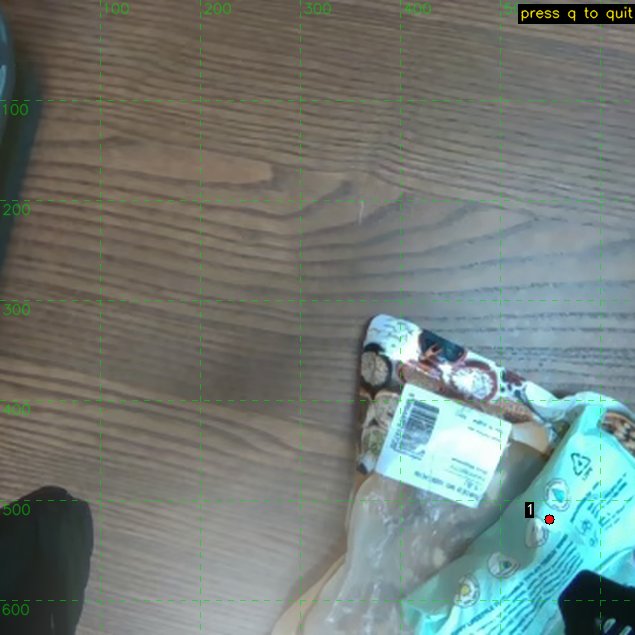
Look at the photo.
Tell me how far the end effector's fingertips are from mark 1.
156 mm.
